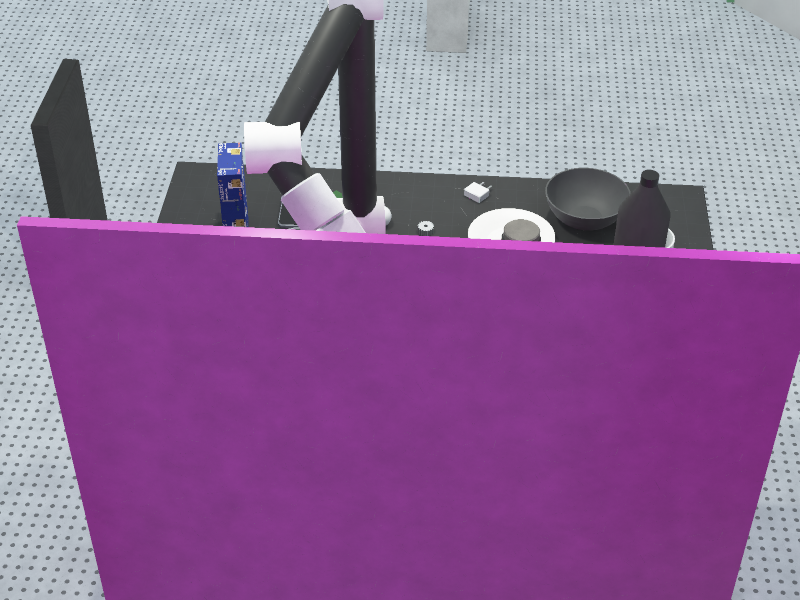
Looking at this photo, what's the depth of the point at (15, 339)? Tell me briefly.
3.76 metres from the camera.
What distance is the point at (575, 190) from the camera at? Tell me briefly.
Roughly 2.68 metres from the viewpoint.
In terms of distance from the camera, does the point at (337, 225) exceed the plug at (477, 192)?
No.
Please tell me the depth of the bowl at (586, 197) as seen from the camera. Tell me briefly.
Depth: 2.68 metres.
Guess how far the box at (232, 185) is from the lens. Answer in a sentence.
The depth is 2.46 metres.
